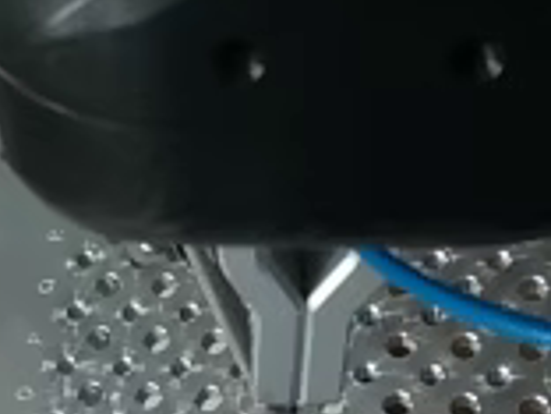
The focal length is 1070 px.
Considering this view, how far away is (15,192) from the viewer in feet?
1.282

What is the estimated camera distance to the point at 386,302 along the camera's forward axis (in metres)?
0.346

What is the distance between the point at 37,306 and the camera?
36.5 cm

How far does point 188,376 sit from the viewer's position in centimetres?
34.3

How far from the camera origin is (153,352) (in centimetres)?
34.9

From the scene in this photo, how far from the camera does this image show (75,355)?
0.353m

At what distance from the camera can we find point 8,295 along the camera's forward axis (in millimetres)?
369
